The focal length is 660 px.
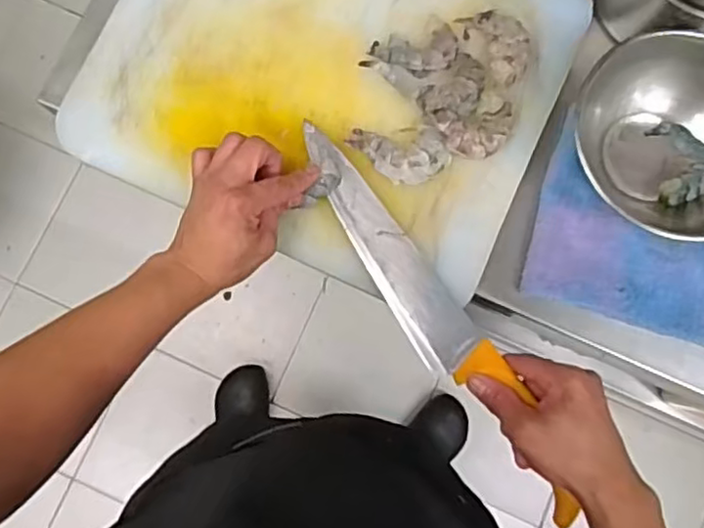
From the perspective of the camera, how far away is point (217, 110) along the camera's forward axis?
0.566 m

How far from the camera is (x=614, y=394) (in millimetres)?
1262

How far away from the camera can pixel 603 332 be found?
57.2cm

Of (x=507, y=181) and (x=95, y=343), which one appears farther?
(x=507, y=181)

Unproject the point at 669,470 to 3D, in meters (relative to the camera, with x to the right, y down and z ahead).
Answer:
(0.616, 0.398, 1.328)

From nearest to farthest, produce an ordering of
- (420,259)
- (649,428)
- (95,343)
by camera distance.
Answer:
(95,343), (420,259), (649,428)

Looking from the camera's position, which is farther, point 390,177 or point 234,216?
point 390,177

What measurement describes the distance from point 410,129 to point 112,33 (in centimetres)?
27.5

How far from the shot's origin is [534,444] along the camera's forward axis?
0.462 m

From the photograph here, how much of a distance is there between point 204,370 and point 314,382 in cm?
22.9

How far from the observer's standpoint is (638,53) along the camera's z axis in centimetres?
52.9

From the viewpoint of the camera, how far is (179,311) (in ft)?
1.588

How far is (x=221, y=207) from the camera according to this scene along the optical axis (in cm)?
48.7

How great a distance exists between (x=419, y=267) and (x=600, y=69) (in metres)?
0.216

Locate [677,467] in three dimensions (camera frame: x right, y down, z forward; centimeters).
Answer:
(63.3, 39.3, 133.3)

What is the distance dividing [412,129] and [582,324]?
0.722 feet

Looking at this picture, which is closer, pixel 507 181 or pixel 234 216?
pixel 234 216

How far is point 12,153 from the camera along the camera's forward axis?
53.26 inches

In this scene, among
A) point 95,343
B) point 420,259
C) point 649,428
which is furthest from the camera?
point 649,428

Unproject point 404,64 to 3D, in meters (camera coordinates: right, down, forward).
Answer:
(0.045, -0.172, 0.561)

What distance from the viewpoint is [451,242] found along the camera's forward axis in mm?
561

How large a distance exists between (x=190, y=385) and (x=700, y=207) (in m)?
1.071

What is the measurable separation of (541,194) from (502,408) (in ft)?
0.649
